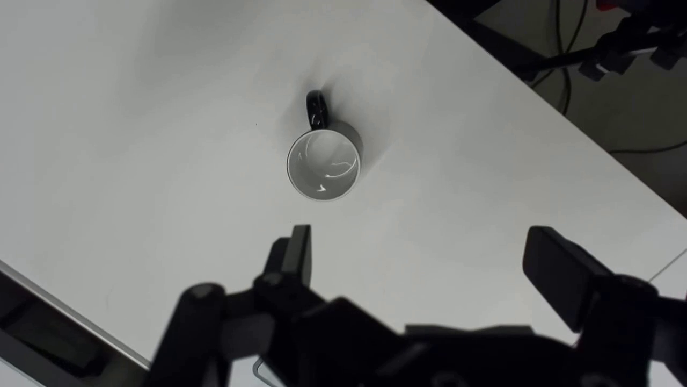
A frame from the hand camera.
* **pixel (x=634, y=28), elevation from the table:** 0.133 m
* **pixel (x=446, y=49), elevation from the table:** 0.000 m
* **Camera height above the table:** 0.520 m
